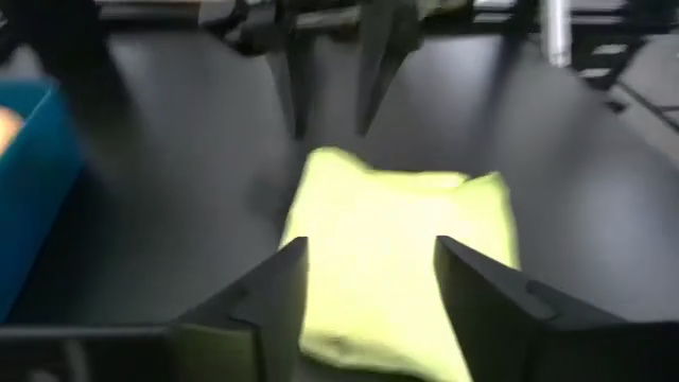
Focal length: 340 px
If you covered the half of the photo that does show the part of the blue tray @ (40,162), which half would stay visible, left or right?
(A) left
(B) right
-> (B) right
Measuring sideways from the blue tray @ (40,162), which edge of the frame, right or left, could a ruler reach only in the longest distance?
(A) right
(B) left
-> (A) right
